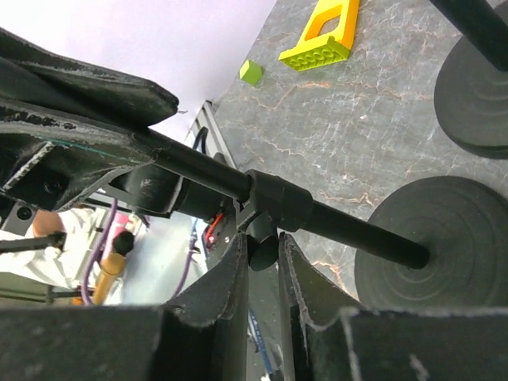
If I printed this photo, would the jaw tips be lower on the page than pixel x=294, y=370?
no
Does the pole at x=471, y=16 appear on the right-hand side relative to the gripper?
yes
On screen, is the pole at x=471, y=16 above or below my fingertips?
above
